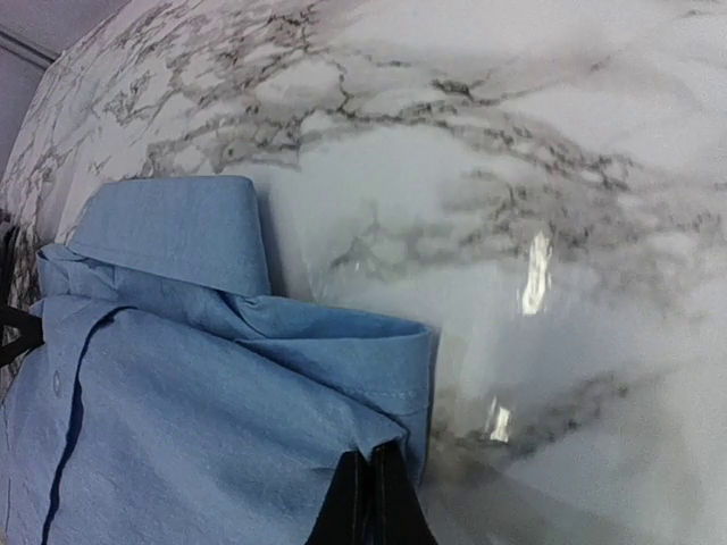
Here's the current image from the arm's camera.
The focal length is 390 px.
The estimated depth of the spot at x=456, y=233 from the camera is 10.9 cm.
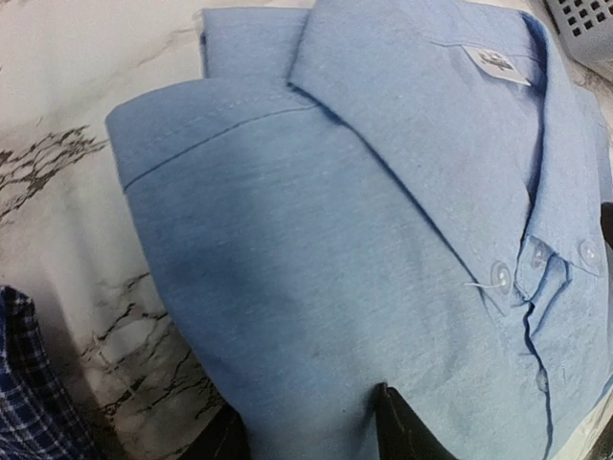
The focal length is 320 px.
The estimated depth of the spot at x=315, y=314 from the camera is 7.3 cm.
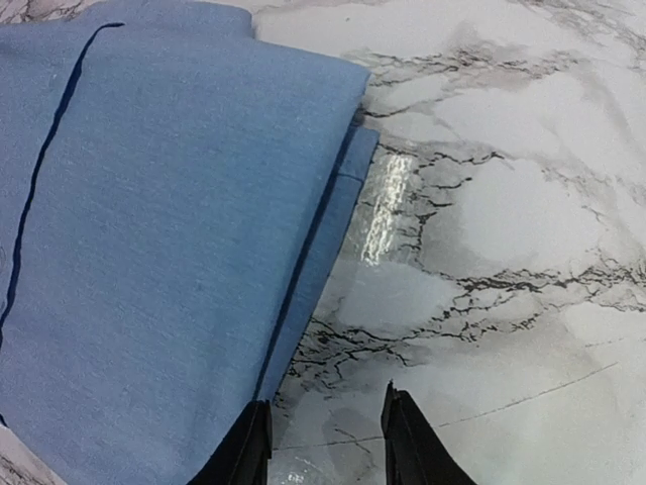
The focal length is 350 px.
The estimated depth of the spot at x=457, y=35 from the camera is 13.0 cm.
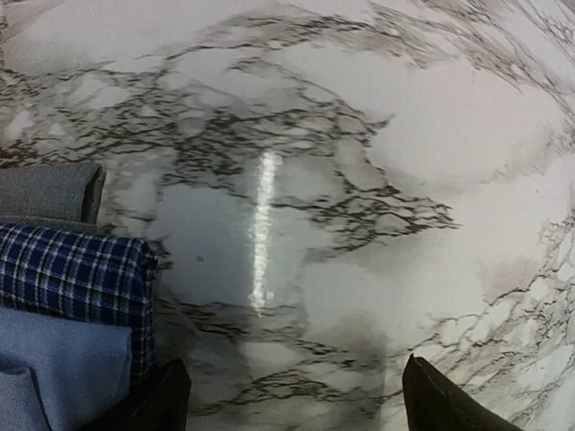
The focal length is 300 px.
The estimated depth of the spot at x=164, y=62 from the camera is 10.6 cm.
